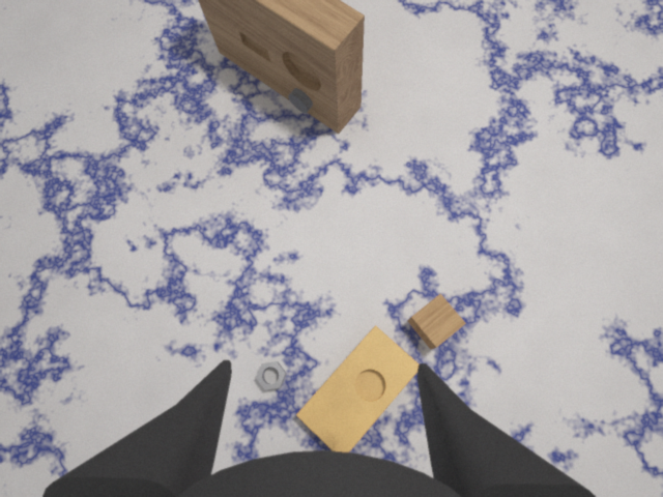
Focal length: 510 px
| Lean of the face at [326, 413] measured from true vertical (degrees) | 90 |
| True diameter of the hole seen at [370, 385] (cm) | 1.9 |
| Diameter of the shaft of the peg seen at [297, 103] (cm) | 1.7 |
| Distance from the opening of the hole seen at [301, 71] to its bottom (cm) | 0.6 |
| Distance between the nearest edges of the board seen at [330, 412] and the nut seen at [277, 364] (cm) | 1.9 |
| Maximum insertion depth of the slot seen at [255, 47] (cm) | 0.4 |
